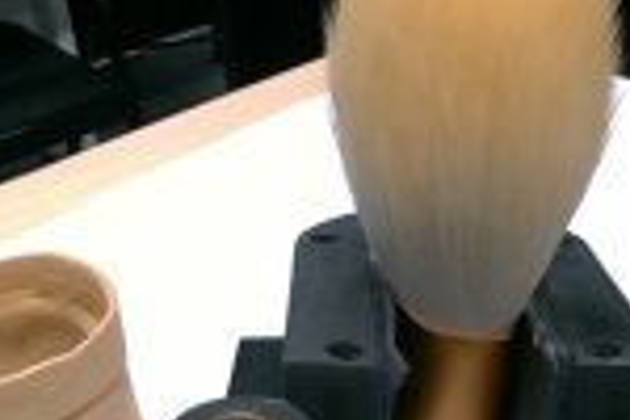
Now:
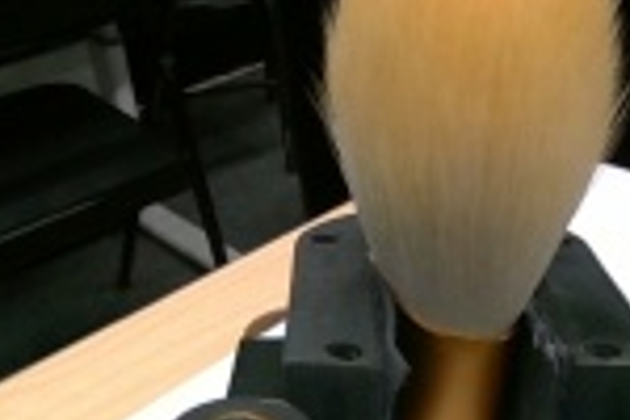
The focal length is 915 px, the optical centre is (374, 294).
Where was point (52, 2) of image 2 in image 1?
out of view
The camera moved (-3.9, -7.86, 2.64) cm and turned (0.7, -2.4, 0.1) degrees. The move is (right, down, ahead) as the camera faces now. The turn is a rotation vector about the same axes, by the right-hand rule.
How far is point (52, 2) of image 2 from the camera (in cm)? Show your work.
Match in image 1: out of view, so can't triangulate
Depth ≈ 104.2 cm
